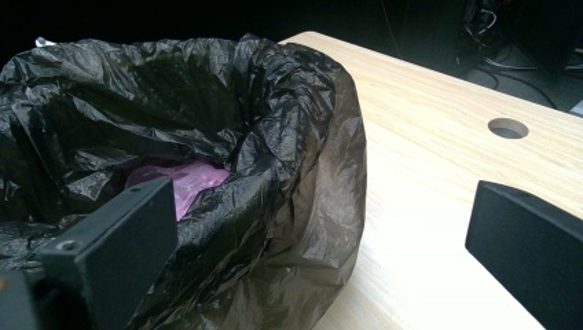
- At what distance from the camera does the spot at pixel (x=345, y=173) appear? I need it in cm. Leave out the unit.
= 19.9
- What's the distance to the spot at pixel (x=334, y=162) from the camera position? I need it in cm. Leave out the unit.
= 19.1
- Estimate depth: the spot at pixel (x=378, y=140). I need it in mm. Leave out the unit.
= 433
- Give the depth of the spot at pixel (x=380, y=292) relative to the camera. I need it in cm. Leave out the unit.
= 28.1
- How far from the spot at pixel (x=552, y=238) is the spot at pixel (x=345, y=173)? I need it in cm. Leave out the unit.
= 13.4
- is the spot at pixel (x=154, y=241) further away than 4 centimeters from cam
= Yep.
